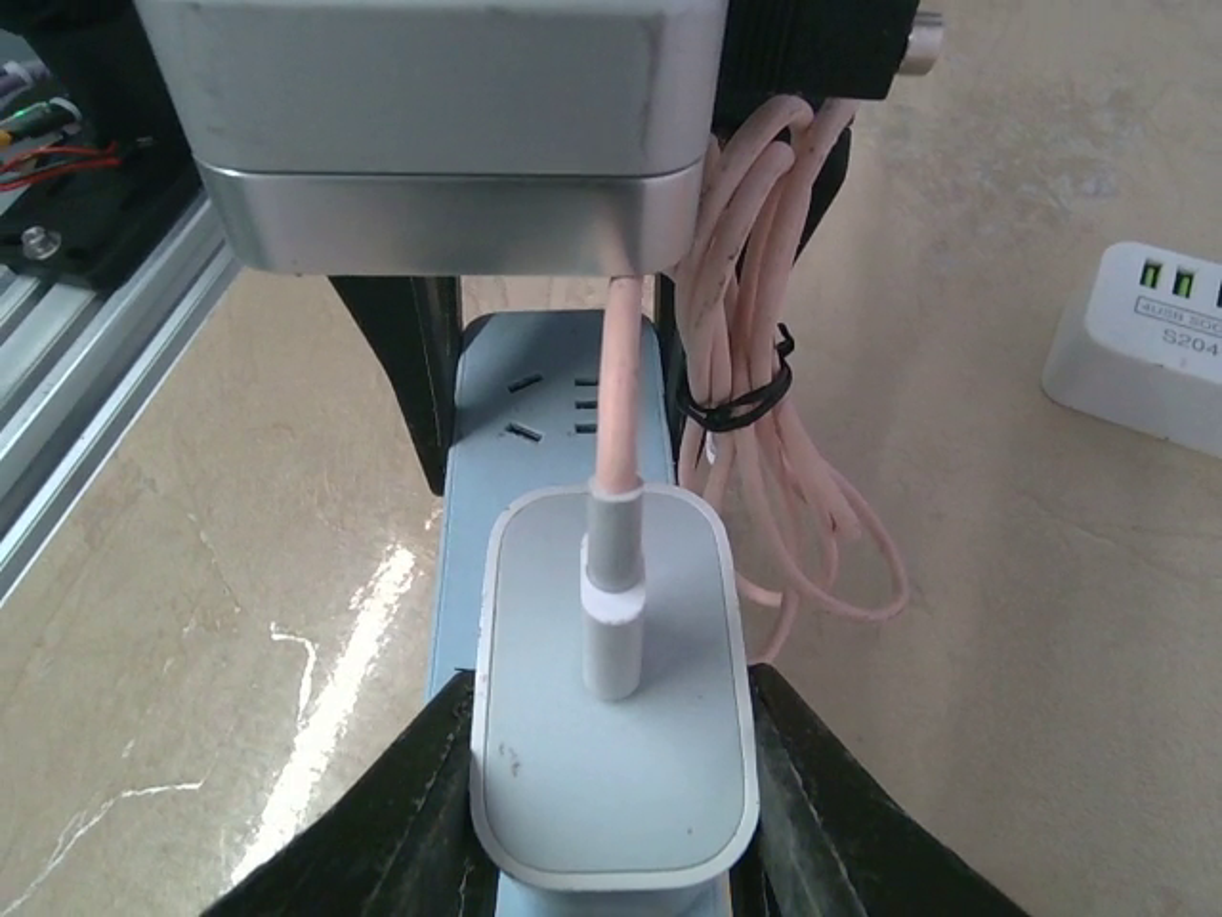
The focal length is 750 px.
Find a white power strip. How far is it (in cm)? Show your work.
Pixel: (1135, 362)
Edges: (1128, 425), (1183, 254)
Size in pixels = sqrt((1183 - 1128)^2 + (425 - 254)^2) = 180 px
Real size: about 5.7 cm
Distance = focal length * real size / size in pixels = 750 * 5.7 / 180 = 23.8 cm
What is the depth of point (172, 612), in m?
0.236
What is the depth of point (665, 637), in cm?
8.5
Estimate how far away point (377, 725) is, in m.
0.214
